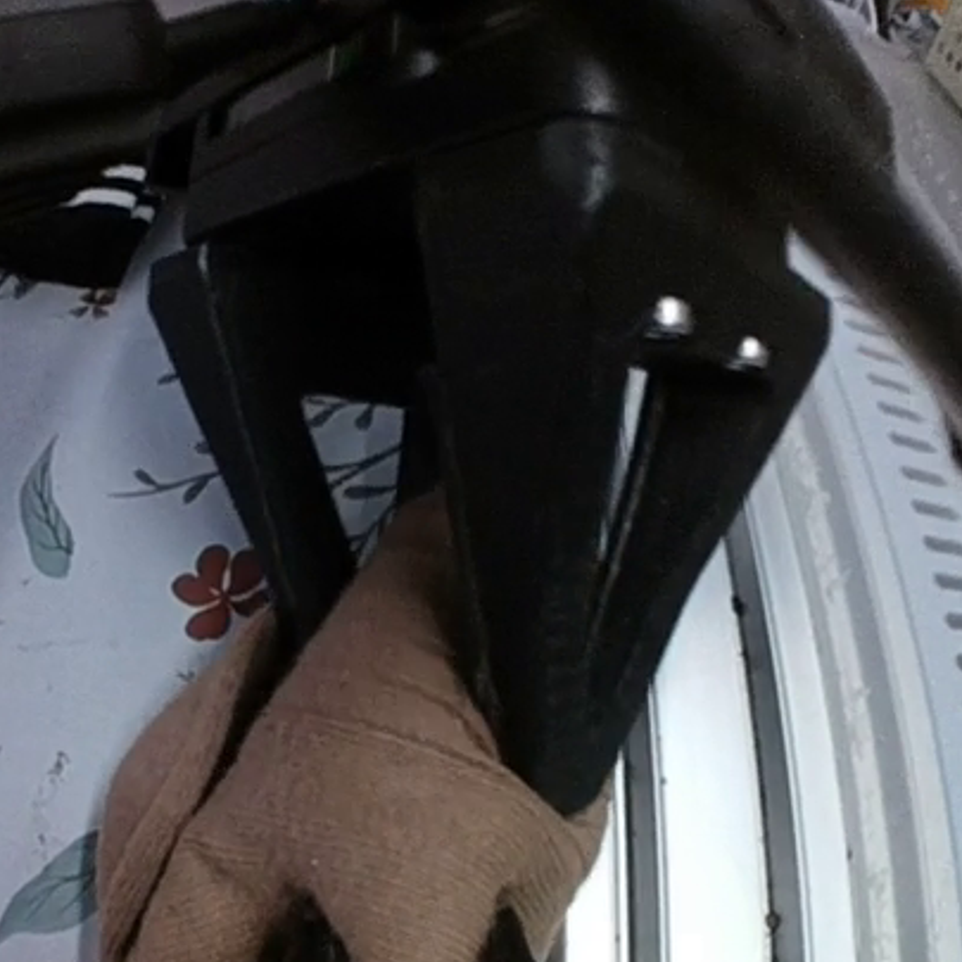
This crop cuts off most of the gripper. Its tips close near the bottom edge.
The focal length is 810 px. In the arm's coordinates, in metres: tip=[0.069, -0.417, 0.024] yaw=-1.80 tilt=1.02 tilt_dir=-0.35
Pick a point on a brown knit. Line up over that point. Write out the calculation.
Brown knit: pixel (364, 796)
Going straight down, the gripper lands at: (411, 940)
Offset right in the image ≈ -0.008 m
Offset up in the image ≈ 0.013 m
Image right, in the arm's axes = (cos(yaw), sin(yaw)) = (cos(-1.80), sin(-1.80)) = (-0.227, -0.974)
Image up, in the arm's axes = (-sin(yaw), cos(yaw)) = (0.974, -0.227)
Move = offset right * image right + offset up * image up = -0.008 * (-0.227, -0.974) + 0.013 * (0.974, -0.227) = (0.014, 0.005) m
Target = tip + move = (0.069, -0.417) + (0.014, 0.005) = (0.083, -0.412) m
Distance to move = sqrt(0.014^2 + 0.005^2) = 0.015 m
Lined up already (within 0.02 m)? 0.015 < 0.02, so yes
